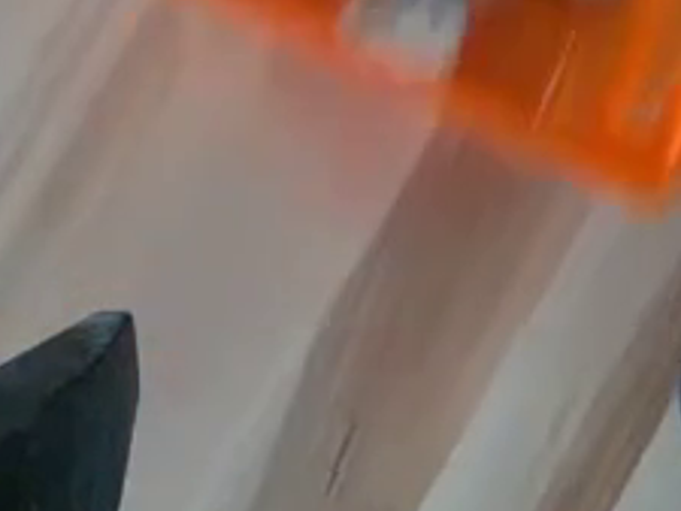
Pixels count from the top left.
the spot at pixel column 494, row 509 distance from viewpoint: 0.242 m
the spot at pixel column 385, row 219 distance from viewpoint: 0.235 m
the spot at pixel column 340, row 455 distance from viewpoint: 0.235 m
the spot at pixel column 464, row 412 distance from viewpoint: 0.240 m
the spot at pixel column 122, row 270 distance from viewpoint: 0.224 m
